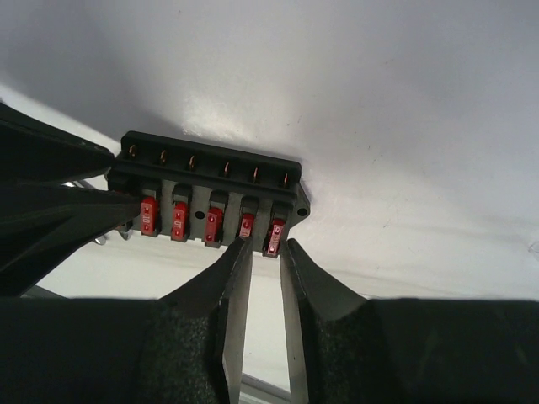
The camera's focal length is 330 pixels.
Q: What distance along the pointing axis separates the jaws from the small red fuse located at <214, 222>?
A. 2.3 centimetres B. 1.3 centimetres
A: B. 1.3 centimetres
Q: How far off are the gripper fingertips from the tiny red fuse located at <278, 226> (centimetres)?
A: 1.4 centimetres.
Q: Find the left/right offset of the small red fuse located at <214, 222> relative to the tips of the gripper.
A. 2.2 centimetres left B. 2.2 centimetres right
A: A. 2.2 centimetres left
